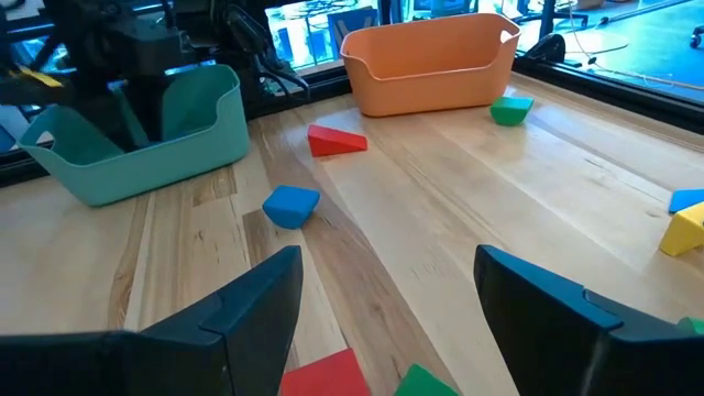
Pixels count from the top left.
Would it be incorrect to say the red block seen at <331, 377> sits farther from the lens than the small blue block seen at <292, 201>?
yes
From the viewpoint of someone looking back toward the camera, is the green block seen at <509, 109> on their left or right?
left
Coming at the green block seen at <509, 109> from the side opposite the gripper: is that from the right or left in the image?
right
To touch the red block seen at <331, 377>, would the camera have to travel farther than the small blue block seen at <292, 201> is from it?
no
